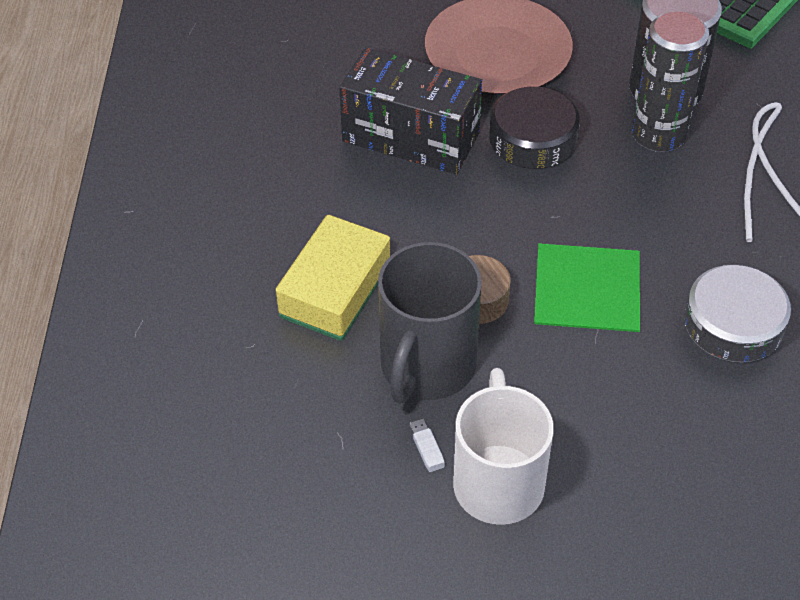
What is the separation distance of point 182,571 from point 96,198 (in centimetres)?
40.6

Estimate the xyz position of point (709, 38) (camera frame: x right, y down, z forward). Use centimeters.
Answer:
(29.1, -24.6, 128.2)

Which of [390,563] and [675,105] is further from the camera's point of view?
[675,105]

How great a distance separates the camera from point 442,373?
110.9cm

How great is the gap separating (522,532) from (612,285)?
0.262m

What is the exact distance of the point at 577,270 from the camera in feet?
4.001

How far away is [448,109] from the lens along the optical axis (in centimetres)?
125.1

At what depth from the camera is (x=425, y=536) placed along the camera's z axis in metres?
1.056

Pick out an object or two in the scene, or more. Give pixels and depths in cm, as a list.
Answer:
- box (410, 110): 125.7 cm
- plate (500, 43): 141.0 cm

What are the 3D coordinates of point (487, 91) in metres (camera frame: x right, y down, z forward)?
(0.086, -0.205, 1.344)

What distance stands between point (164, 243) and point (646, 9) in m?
0.499

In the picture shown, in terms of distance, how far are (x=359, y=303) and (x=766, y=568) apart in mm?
399

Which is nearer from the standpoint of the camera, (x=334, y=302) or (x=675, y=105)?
(x=334, y=302)

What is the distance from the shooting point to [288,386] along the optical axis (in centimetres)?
114.6

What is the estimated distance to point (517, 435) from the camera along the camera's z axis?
1084 mm

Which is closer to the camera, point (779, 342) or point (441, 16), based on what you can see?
point (779, 342)

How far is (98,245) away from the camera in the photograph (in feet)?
4.086

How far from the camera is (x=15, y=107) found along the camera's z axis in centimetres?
254.4
